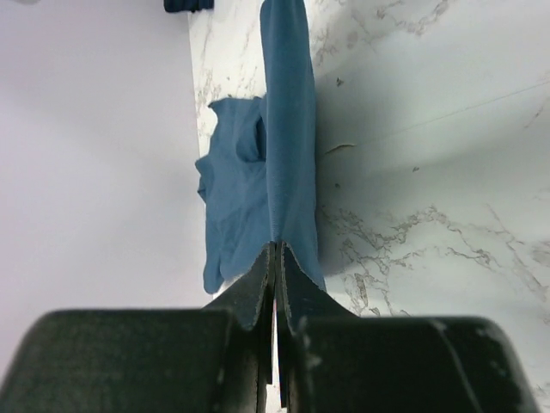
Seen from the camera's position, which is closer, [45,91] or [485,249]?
[485,249]

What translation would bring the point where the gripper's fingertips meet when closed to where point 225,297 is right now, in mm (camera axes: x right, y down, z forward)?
(-13, 5, -61)

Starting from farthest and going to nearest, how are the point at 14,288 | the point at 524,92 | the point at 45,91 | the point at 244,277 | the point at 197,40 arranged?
the point at 197,40, the point at 45,91, the point at 14,288, the point at 524,92, the point at 244,277

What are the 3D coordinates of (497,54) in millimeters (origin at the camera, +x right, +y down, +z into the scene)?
(110, -78, 169)

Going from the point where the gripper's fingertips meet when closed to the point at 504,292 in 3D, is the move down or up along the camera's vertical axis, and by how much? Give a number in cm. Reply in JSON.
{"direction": "down", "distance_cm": 2.6}

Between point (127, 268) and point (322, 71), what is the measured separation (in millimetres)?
444

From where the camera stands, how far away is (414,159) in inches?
8.58

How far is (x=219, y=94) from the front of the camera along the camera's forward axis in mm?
511

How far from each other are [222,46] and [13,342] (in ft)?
1.682

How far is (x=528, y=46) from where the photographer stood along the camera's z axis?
0.517 feet

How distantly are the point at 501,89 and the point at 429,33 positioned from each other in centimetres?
5.9

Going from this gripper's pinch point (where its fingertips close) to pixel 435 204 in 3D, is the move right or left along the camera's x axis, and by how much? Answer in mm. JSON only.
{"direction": "right", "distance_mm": 97}

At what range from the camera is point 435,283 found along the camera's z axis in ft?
0.693

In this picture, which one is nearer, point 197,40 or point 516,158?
point 516,158

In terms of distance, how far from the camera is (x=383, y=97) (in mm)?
236

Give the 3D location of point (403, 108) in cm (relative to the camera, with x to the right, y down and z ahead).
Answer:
(8.2, -6.6, 22.2)

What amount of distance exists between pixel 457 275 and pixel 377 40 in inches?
6.56

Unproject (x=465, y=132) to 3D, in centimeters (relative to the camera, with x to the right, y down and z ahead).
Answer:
(10.4, -4.2, 18.7)

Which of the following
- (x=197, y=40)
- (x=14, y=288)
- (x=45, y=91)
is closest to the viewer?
(x=14, y=288)

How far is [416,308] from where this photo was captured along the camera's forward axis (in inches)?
8.87

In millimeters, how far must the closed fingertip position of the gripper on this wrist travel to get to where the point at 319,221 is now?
168

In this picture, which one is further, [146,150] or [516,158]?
[146,150]

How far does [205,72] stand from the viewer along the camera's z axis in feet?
1.839

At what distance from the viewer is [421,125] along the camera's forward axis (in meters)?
0.211

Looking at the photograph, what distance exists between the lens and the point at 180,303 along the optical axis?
0.593 m

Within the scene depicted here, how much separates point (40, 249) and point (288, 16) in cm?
50.0

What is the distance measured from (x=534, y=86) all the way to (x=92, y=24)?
2.044 ft
